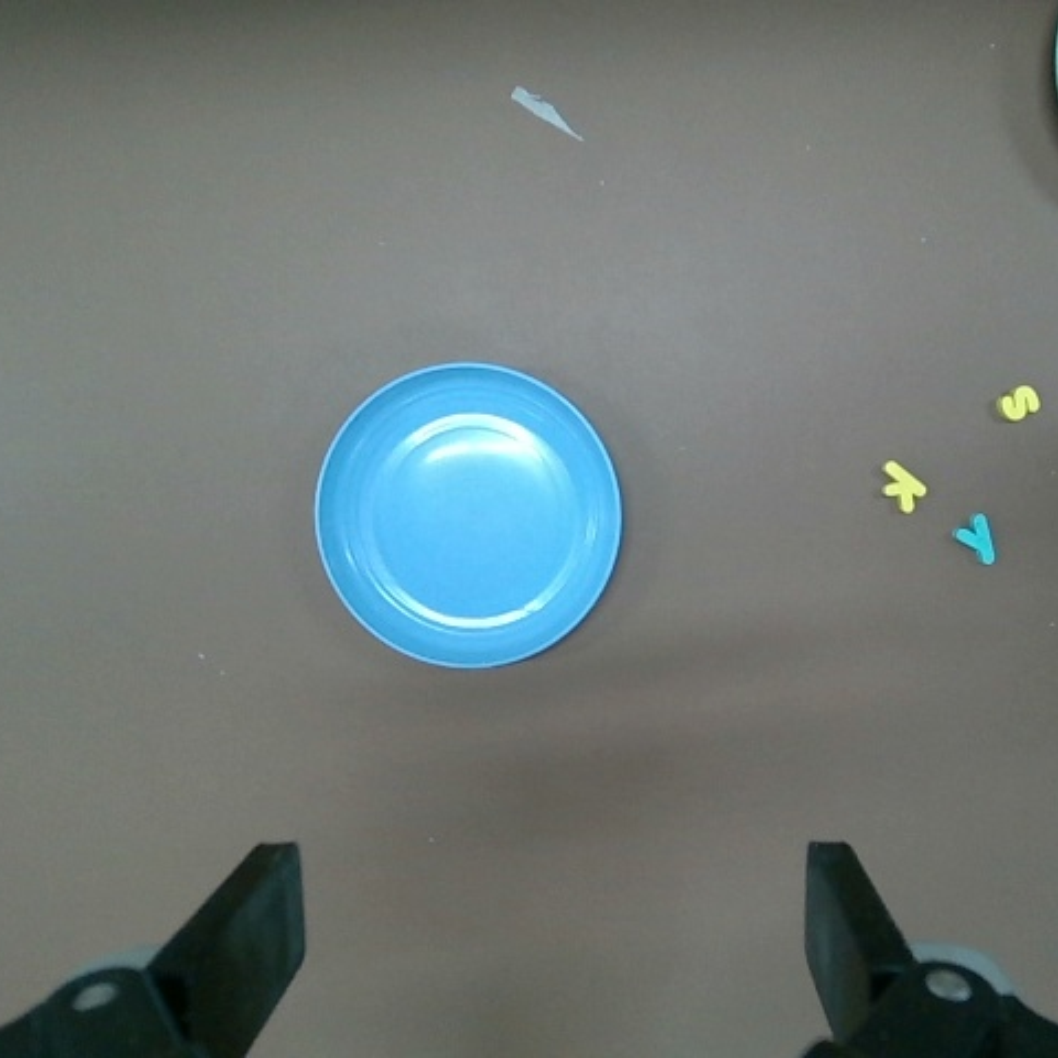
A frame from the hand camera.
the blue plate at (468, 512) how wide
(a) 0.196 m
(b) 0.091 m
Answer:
(a)
